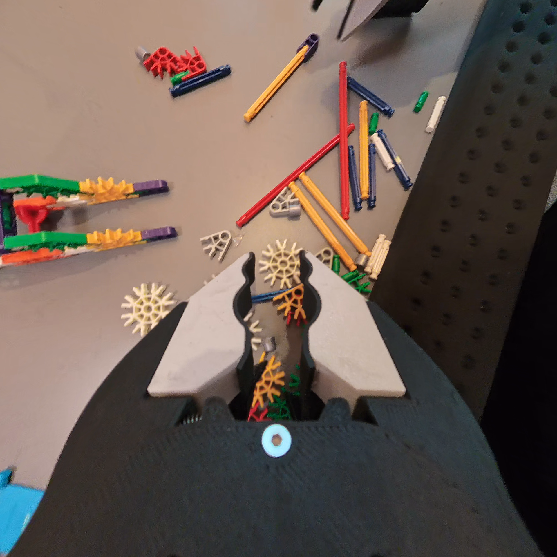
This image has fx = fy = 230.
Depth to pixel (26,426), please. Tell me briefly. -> Pixel (26,426) lies at roughly 16.2 cm from the camera.
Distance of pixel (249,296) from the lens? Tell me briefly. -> Along the camera's viewing axis, pixel (249,296) is 10.5 cm out.
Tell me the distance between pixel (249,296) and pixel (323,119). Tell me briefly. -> The vector from pixel (249,296) to pixel (323,119) has a length of 18.3 cm.
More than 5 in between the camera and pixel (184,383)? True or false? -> false
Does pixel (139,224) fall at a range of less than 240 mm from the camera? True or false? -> true
